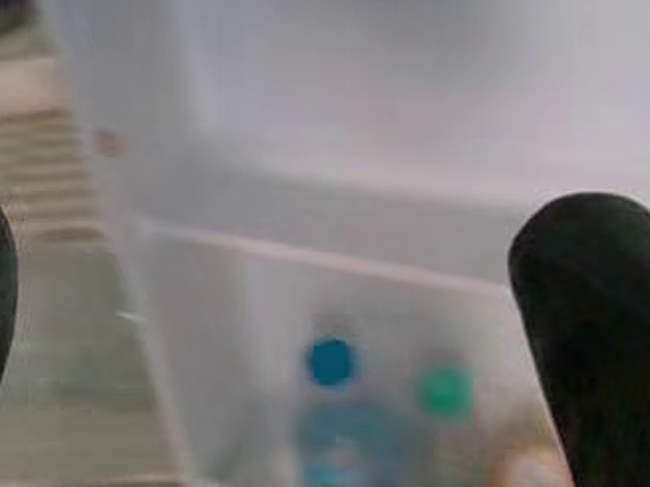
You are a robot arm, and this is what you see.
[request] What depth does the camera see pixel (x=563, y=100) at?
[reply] approximately 0.34 m
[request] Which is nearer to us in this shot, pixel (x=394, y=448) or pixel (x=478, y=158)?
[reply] pixel (x=478, y=158)
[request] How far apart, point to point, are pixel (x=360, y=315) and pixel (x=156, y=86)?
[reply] approximately 0.18 m
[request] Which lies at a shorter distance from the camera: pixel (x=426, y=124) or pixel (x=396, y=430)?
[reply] pixel (x=426, y=124)
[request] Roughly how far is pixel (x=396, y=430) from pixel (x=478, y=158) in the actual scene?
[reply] approximately 0.20 m
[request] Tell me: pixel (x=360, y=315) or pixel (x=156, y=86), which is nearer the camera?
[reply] pixel (x=156, y=86)
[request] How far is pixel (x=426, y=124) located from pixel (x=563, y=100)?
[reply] approximately 0.06 m
